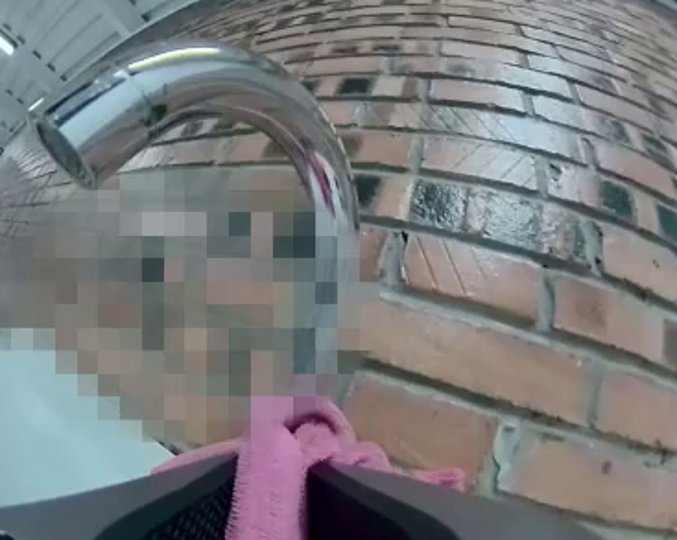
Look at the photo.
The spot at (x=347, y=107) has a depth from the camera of 13.2 inches.
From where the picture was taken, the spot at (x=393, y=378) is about 7.6 inches away.
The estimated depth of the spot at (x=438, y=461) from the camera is 6.4 inches.
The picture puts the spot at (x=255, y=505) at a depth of 2.5 inches.
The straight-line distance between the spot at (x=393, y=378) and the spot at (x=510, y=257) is 5.4 inches.
